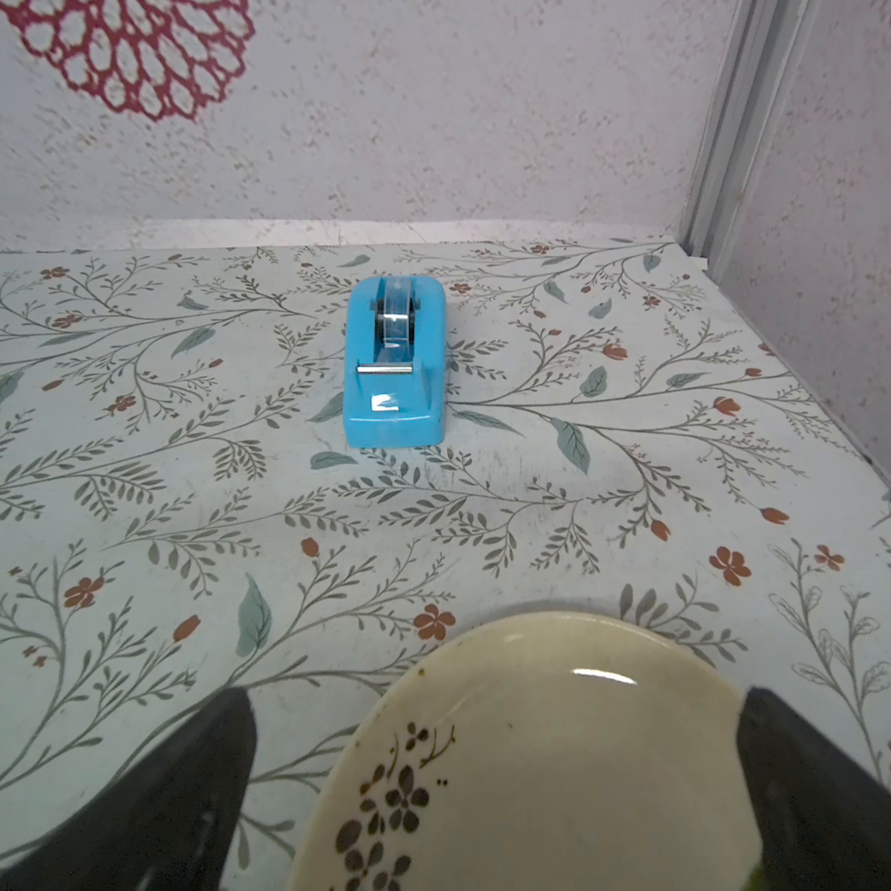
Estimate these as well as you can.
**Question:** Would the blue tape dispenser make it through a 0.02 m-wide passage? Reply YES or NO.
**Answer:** NO.

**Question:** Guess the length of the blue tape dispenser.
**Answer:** Roughly 0.089 m.

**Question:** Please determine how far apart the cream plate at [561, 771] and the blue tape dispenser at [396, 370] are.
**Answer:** Roughly 0.165 m.

